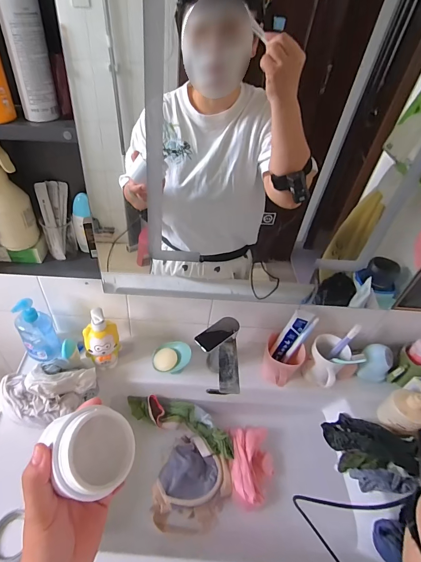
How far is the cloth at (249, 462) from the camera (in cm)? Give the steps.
Opposite edges: (251, 427), (251, 507)
Real span ≈ 17.8 cm
Apparent span = 507 - 427 = 80 px
Focal length ≈ 310 px
Distance from the camera = focal length * real span / apparent span = 310 * 17.8 / 80 = 69.0 cm
